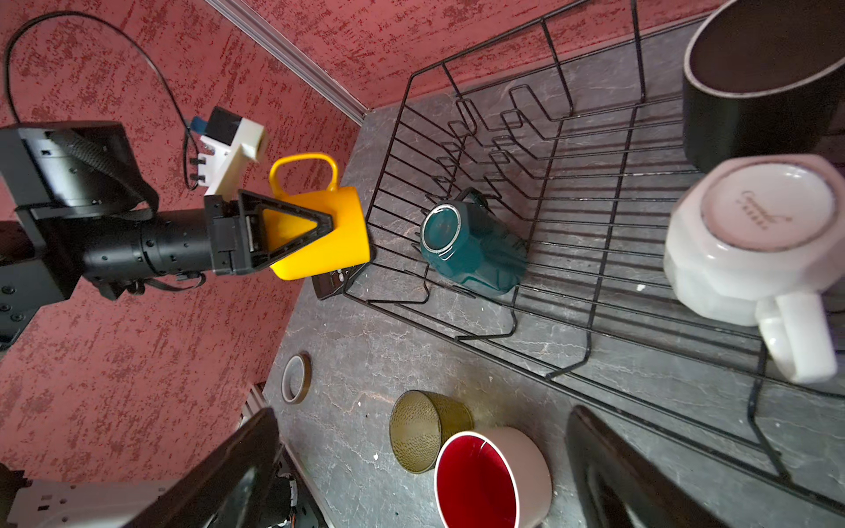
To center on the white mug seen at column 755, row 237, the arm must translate right.
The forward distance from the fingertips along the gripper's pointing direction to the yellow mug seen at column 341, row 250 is 20.9 centimetres.
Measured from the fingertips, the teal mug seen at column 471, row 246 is 19.7 centimetres away.
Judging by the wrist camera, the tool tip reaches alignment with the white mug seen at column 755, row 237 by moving up.
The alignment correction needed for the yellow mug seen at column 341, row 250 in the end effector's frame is 7.3 centimetres to the left and 4.1 centimetres down.
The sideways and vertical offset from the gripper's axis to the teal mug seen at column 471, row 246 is 5.3 centimetres to the right and 2.9 centimetres down.
